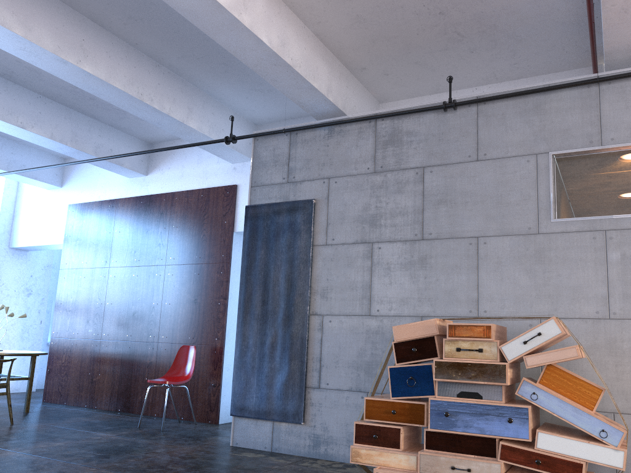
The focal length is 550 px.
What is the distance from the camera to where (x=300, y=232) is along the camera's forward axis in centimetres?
555

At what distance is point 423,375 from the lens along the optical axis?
4076 mm

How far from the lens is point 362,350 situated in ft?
16.6

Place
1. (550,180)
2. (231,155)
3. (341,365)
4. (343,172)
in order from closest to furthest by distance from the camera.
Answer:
(550,180) < (341,365) < (343,172) < (231,155)

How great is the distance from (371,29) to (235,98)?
7.30ft

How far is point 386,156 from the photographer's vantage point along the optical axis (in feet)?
17.4

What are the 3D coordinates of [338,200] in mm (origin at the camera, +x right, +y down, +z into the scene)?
(-2, -481, 5467)

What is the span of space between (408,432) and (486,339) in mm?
1006

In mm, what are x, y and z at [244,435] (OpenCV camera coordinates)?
(-941, 1884, 5485)

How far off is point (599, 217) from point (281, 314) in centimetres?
302

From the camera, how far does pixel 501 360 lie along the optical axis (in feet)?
12.7

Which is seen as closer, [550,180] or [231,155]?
[550,180]

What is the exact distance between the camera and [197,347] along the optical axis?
7246 millimetres

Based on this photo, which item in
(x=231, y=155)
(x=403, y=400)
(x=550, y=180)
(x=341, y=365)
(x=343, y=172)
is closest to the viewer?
(x=403, y=400)

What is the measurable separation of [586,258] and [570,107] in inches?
50.9

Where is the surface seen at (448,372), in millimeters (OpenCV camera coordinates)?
(787, 884, 3894)

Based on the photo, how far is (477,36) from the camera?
16.9 feet

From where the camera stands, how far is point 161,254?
7832 millimetres

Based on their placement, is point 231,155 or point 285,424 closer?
point 285,424

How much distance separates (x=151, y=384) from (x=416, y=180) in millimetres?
4772

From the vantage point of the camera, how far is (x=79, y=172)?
9050mm

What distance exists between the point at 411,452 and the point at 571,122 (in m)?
2.98

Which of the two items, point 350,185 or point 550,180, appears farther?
point 350,185
